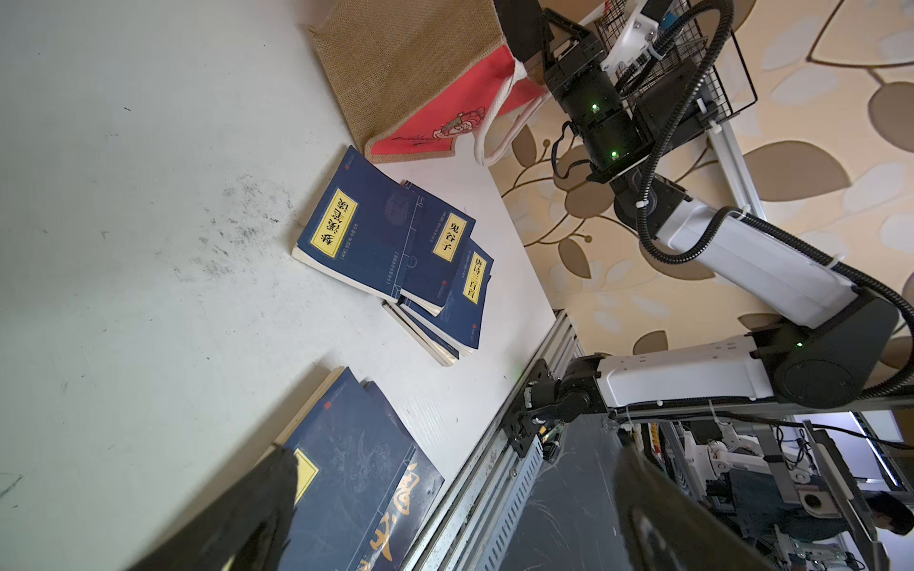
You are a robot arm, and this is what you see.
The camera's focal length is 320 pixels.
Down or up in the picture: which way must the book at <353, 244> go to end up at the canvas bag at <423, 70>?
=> up
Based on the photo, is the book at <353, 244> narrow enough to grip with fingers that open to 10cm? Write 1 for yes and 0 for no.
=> 0
